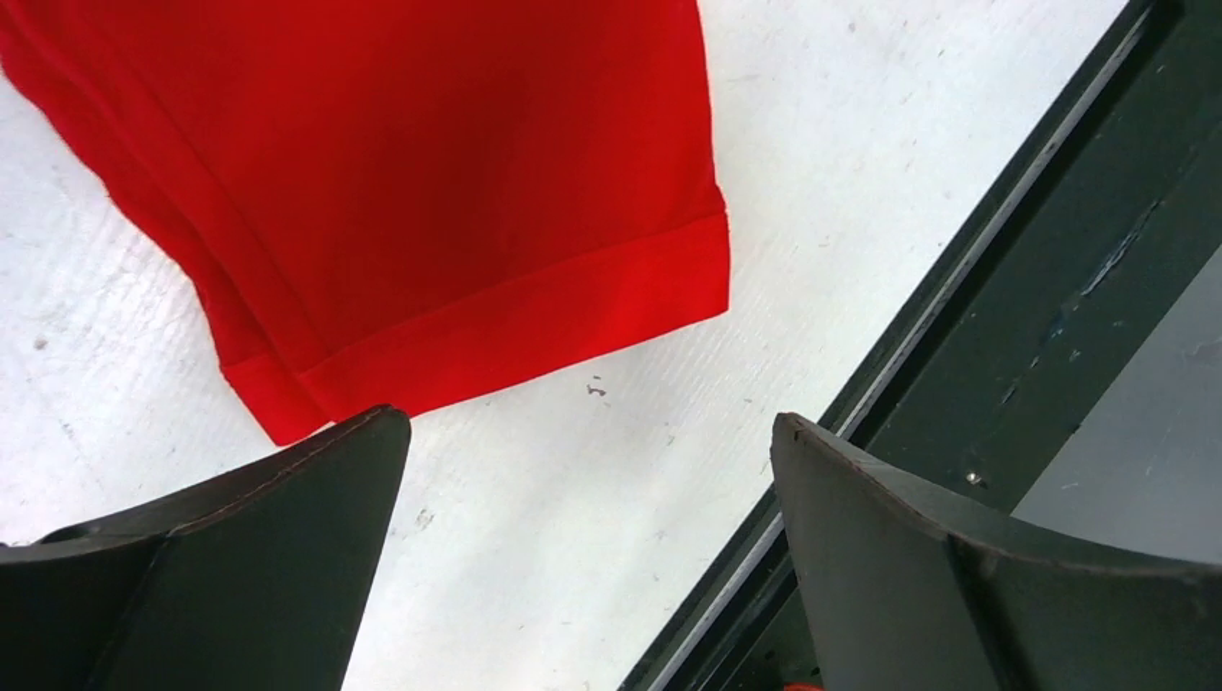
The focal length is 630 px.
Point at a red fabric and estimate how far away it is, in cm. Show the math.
Position in the image: (414, 172)
Edge pixels: (134, 221), (724, 221)
Span in pixels = 724 - 134 = 590 px
True span: about 18.4 cm
Distance from the camera = focal length * true span / span in pixels = 630 * 18.4 / 590 = 19.6 cm
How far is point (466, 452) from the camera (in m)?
0.239
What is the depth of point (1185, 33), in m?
0.290
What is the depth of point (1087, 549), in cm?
7.2
